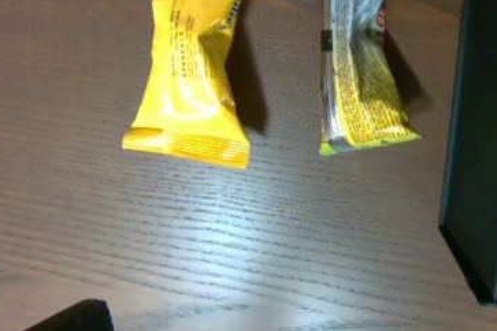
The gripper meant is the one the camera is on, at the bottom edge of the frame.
Determine if the end effector, advanced 7 centimetres along its pointing direction, would still be short of the yellow packet near (188, 126). Yes or no?
Yes
Is the arm lined up on the yellow packet near (188, 126), give or take 4 centimetres? Yes or no?
No
